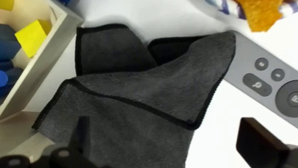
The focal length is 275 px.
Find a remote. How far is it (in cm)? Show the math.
Position in the image: (275, 84)
Edge pixels: (265, 107), (291, 67)
Size in pixels = sqrt((291 - 265)^2 + (107 - 67)^2) = 48 px
Actual size: about 4.6 cm
Distance from the camera = focal length * actual size / size in pixels = 275 * 4.6 / 48 = 26.4 cm
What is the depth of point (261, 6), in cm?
24.1
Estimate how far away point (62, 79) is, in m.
0.322
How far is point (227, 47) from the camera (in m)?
0.258
